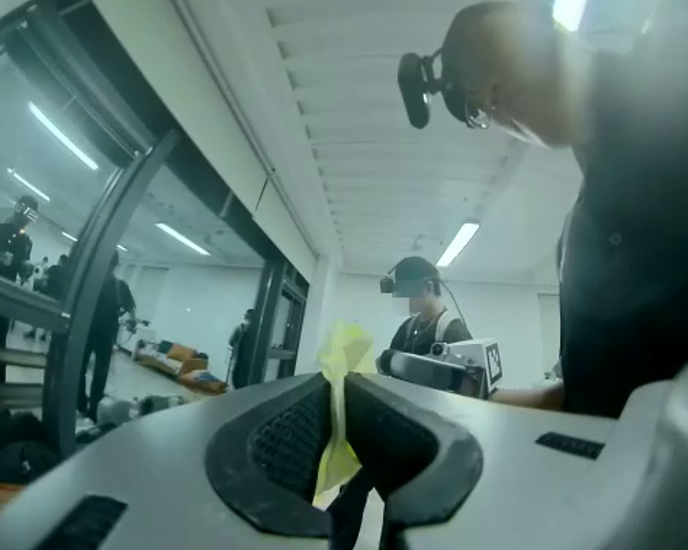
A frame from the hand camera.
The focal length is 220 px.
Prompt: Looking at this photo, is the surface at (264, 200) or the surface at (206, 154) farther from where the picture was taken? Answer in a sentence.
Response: The farther one is the surface at (264, 200).

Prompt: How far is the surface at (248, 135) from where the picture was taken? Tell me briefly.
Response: Depth: 1.35 m.

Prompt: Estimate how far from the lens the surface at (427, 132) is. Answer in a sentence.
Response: That's 1.60 m.

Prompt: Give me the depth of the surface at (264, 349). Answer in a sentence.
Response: I'd say 2.09 m.

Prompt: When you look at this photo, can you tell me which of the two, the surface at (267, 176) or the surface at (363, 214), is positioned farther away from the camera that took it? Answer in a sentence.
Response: The surface at (363, 214) is the farther one.

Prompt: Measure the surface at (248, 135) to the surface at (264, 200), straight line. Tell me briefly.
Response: Around 0.56 m.

